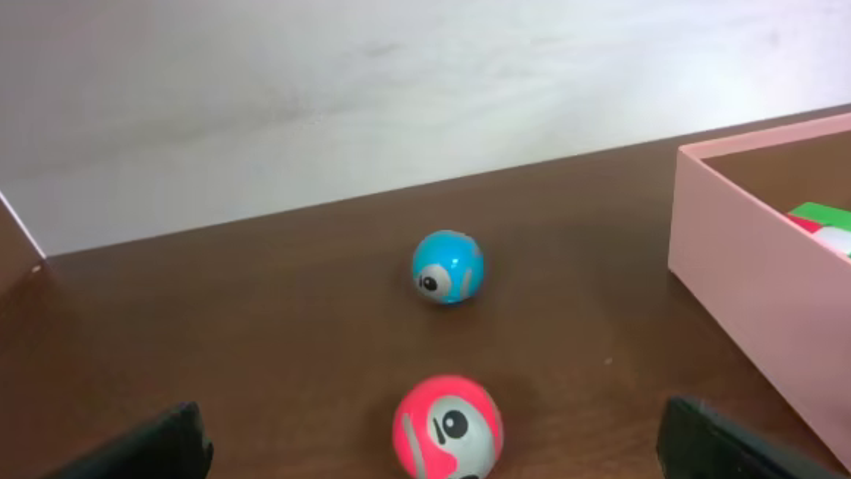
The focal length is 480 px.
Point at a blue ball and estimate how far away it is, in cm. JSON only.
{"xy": [447, 268], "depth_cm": 36.5}
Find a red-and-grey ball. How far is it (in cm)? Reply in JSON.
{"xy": [447, 435], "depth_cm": 22.5}
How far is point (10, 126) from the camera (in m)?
0.567
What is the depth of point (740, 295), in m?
0.287
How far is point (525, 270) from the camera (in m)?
0.418
